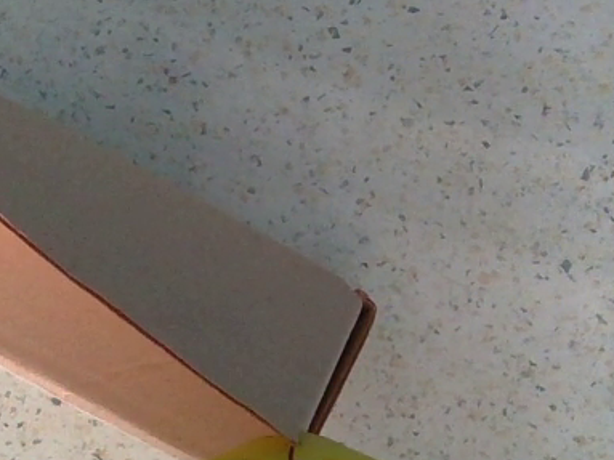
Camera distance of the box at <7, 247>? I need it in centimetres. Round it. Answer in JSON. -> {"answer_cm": 10}
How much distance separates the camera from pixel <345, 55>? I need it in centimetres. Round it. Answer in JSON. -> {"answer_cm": 22}
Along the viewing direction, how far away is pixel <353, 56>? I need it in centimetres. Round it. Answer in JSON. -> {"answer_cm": 22}
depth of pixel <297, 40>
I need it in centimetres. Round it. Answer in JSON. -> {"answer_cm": 22}
